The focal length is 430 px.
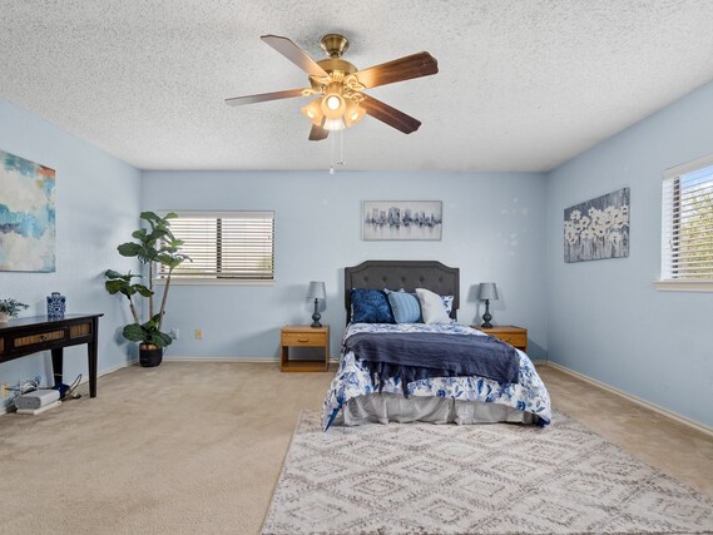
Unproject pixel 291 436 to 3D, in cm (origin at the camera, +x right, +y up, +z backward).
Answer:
(-43, -112, -281)

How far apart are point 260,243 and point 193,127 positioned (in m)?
1.89

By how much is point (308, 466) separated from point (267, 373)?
246cm

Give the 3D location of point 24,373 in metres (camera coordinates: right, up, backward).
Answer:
(-2.72, -0.87, -3.44)

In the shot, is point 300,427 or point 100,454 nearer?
point 100,454

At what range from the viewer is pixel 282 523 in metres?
1.79

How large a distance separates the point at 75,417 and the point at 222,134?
8.78 ft

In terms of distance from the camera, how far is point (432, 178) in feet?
17.9

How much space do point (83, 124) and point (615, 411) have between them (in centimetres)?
513

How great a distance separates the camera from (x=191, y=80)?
9.70ft

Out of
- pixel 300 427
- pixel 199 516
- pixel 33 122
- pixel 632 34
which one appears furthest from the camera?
pixel 33 122

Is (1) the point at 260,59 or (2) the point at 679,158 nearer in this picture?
(1) the point at 260,59

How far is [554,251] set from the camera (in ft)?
17.2

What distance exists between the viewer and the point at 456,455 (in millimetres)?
2518

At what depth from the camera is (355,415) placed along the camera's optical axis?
10.0 ft

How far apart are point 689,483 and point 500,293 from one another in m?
3.30

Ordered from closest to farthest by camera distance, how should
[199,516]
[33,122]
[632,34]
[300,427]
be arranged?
[199,516]
[632,34]
[300,427]
[33,122]

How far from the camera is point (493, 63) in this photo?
2726 mm

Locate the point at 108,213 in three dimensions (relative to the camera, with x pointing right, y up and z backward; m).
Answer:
(-2.75, 0.60, -4.67)

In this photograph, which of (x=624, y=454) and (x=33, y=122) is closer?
(x=624, y=454)

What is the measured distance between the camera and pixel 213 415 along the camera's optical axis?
325 centimetres

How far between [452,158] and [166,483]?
163 inches

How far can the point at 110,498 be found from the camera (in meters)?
2.00
